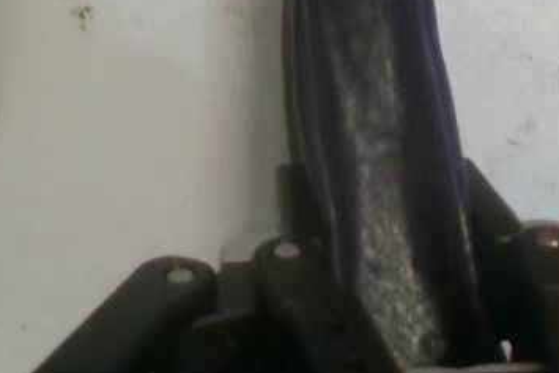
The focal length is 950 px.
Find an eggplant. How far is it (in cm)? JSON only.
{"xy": [373, 136], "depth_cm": 17.0}
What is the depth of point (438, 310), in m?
0.154
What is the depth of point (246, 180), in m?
0.231
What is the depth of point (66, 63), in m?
0.240
